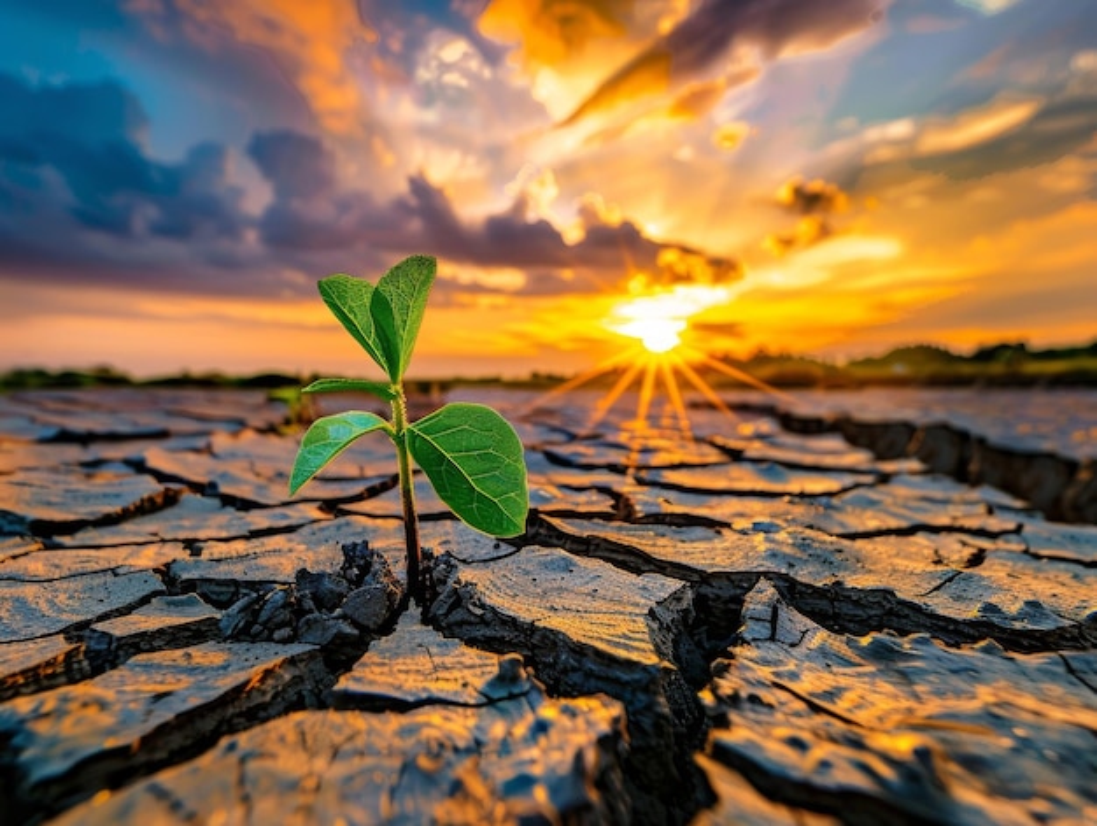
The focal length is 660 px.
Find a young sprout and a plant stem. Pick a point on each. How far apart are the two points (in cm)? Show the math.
Young sprout: pixel (433, 439), depth: about 21.6 cm
Plant stem: pixel (409, 502), depth: about 22.8 cm
Offset across the image: about 2.5 cm
Depth offset = 22.8 - 21.6 = 1.2 cm
Total distance = sqrt(offset across the image^2 + depth offset^2) = sqrt(2.5^2 + 1.2^2) = 2.8 cm
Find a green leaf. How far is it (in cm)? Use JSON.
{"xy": [474, 465], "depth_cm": 21.2}
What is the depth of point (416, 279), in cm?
21.6
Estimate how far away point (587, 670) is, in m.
0.199
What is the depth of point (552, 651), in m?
0.210
